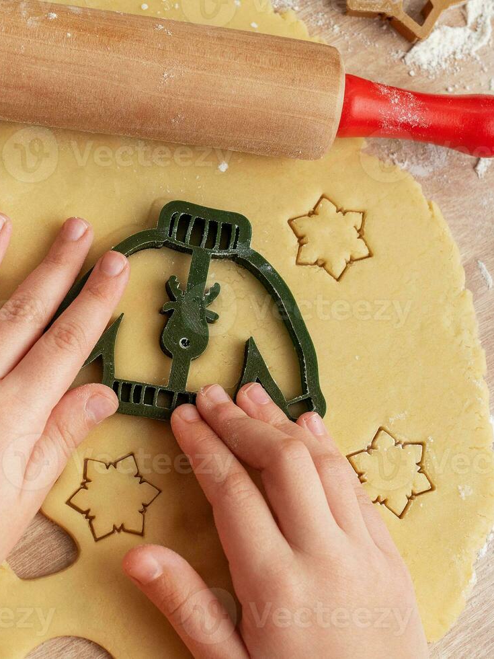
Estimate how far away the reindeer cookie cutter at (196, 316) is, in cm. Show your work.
Opposite edges: (85, 363), (318, 363)
Physical size across the view ≈ 7.1 cm
Apparent size = 318 - 85 = 233 px
Focal length ≈ 2270 px
Depth = focal length × physical size / apparent size = 2270 × 7.1 / 233 = 69.2 cm
